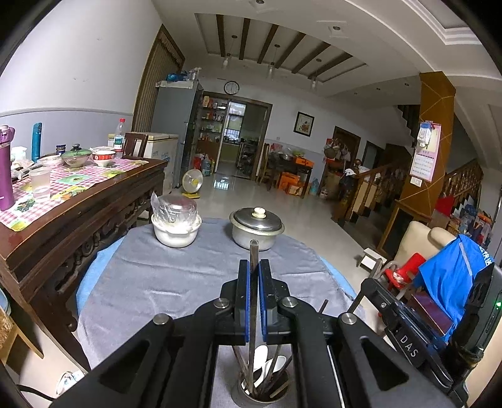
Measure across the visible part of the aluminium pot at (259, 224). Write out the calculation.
True size ≈ 20.2 cm
Edge pixels: (231, 232), (283, 224)
Apparent size = √((283 - 231)² + (232 - 224)²) = 53 px
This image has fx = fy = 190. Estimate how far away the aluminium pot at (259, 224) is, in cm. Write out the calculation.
Distance = focal length × true size / apparent size = 190 × 20.2 / 53 = 72.4 cm
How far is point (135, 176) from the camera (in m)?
0.654
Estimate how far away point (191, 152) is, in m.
3.515
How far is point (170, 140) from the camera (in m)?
2.116
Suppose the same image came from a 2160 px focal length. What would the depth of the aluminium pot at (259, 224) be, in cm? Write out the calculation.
Distance = focal length × true size / apparent size = 2160 × 20.2 / 53 = 823.2 cm
